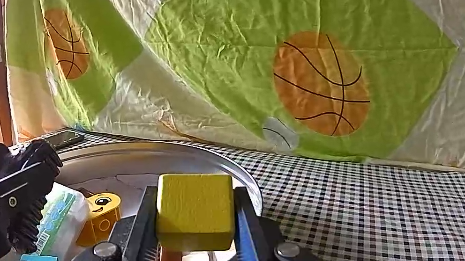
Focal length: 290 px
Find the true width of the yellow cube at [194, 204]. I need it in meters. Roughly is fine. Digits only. 0.03
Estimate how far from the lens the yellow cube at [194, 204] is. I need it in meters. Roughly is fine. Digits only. 0.10
